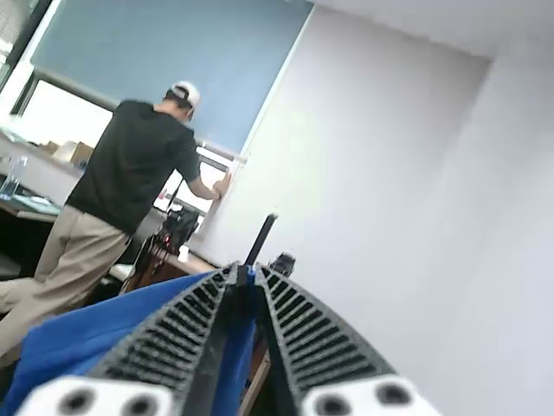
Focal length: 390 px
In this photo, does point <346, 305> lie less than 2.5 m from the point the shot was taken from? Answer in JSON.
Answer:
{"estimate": true}
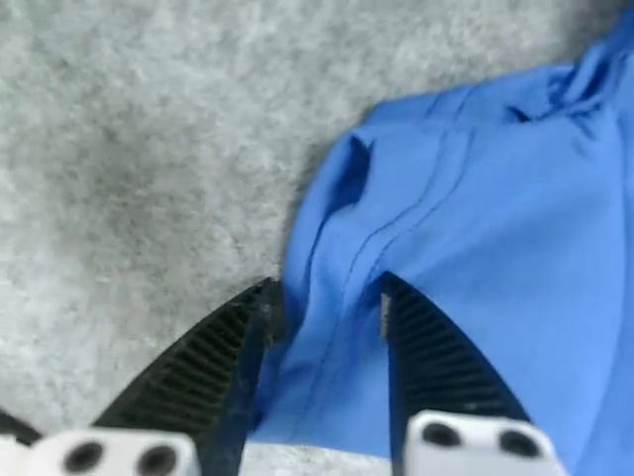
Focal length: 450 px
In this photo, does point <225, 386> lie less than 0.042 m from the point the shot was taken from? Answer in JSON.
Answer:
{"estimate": false}
